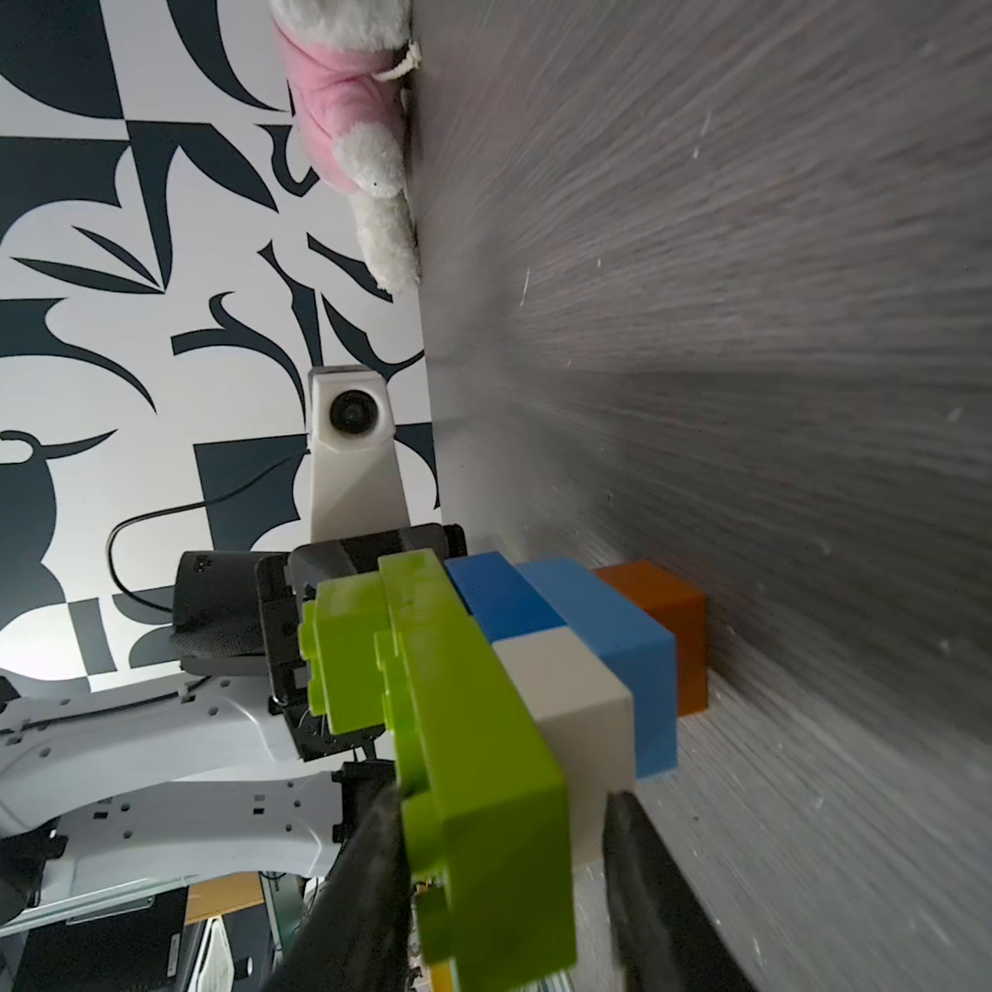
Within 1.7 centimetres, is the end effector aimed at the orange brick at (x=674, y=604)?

No.

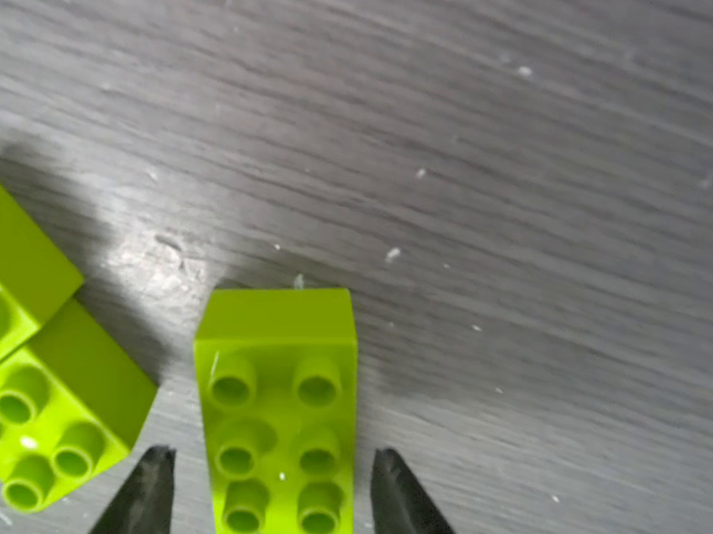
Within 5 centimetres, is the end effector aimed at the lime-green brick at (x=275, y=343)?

Yes.

